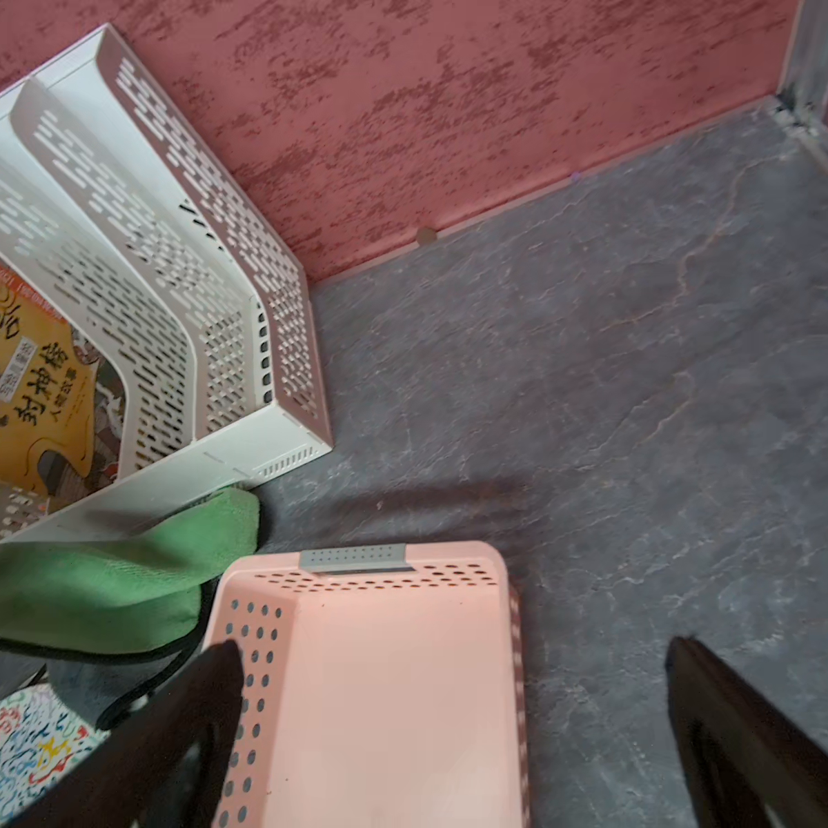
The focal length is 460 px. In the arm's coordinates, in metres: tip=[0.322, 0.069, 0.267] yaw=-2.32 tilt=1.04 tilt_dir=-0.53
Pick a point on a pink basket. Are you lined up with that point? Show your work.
Pink basket: at (383, 734)
Spot straight below the gripper: (583, 693)
Error right in the picture ~ -0.140 m
Error up in the picture ~ -0.025 m
Picture right, in the arm's axes = (cos(yaw), sin(yaw)) = (cos(-2.32), sin(-2.32)) = (-0.681, -0.732)
Picture up, in the arm's axes = (-sin(yaw), cos(yaw)) = (0.732, -0.681)
Move = error right * picture right + error up * picture up = -0.140 * (-0.681, -0.732) + (-0.025) * (0.732, -0.681) = (0.077, 0.120) m
New position = tip + move = (0.322, 0.069) + (0.077, 0.120) = (0.399, 0.189) m
Length of the move = sqrt(0.077**2 + 0.120**2) = 0.143 m
Lined up (within 0.02 m)? 0.143 >= 0.02, so no
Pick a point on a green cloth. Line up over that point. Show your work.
Green cloth: at (112, 596)
Spot straight below the gripper: (583, 693)
Error right in the picture ~ -0.338 m
Error up in the picture ~ 0.056 m
Picture right, in the arm's axes = (cos(yaw), sin(yaw)) = (cos(-2.32), sin(-2.32)) = (-0.681, -0.732)
Picture up, in the arm's axes = (-sin(yaw), cos(yaw)) = (0.732, -0.681)
Move = error right * picture right + error up * picture up = -0.338 * (-0.681, -0.732) + 0.056 * (0.732, -0.681) = (0.271, 0.209) m
New position = tip + move = (0.322, 0.069) + (0.271, 0.209) = (0.593, 0.278) m
Length of the move = sqrt(0.271**2 + 0.209**2) = 0.342 m
Lined up to begin with (within 0.02 m)? 0.342 >= 0.02, so no
